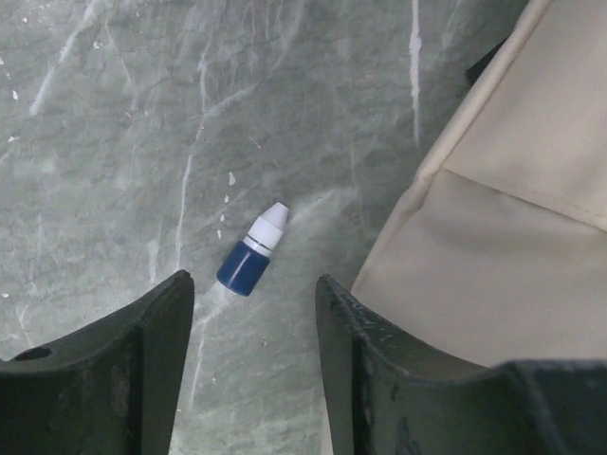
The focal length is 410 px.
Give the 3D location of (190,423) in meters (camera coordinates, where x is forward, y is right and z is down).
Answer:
(0.245, -0.070, 0.120)

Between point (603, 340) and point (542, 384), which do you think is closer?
point (542, 384)

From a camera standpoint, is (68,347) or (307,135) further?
(307,135)

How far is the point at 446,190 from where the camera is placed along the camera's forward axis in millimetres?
181

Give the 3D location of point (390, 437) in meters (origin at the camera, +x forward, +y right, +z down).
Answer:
(0.061, 0.013, 0.031)

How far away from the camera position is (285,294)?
9.22 inches

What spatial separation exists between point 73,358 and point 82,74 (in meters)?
0.168

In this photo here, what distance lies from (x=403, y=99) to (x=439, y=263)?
0.310ft

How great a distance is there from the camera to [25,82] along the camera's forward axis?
18.3 centimetres

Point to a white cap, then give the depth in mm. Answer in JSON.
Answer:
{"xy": [267, 227], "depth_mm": 208}

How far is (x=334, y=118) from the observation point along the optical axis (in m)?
0.214

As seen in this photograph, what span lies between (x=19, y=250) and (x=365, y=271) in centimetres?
17.8

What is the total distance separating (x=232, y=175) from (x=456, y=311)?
123 millimetres

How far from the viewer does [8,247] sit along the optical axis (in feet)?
0.659

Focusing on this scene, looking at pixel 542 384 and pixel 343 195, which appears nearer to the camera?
pixel 542 384

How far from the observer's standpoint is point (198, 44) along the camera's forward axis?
19.3 cm

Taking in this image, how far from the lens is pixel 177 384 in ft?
0.387

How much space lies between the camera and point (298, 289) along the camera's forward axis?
235 mm
